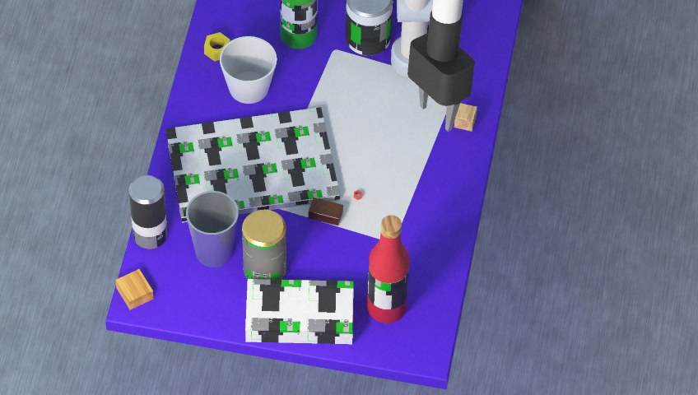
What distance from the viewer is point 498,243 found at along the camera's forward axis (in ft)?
17.318

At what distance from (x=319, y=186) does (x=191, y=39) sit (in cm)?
36.3

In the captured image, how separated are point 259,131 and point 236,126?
0.038 m

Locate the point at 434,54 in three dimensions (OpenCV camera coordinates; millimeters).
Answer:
(119, -199, 3793)

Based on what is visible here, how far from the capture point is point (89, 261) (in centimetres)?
524.1

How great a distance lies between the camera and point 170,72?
5494mm

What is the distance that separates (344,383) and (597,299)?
1.708 ft

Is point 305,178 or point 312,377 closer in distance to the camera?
point 305,178

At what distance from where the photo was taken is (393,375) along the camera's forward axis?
13.409 ft

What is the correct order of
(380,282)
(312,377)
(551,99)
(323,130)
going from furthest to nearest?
(551,99), (312,377), (323,130), (380,282)

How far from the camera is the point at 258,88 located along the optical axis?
4.300 meters

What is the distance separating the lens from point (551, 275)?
5.241 meters

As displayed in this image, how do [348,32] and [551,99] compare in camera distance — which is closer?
[348,32]

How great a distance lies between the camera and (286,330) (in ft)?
13.348

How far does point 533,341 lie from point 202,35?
108.8 centimetres

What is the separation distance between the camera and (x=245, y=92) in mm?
4307

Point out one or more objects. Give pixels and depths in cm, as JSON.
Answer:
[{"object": "can", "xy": [264, 245], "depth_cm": 405.5}, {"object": "book", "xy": [255, 160], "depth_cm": 426.5}]

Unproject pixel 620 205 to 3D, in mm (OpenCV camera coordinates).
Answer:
(533, 15, 5333)
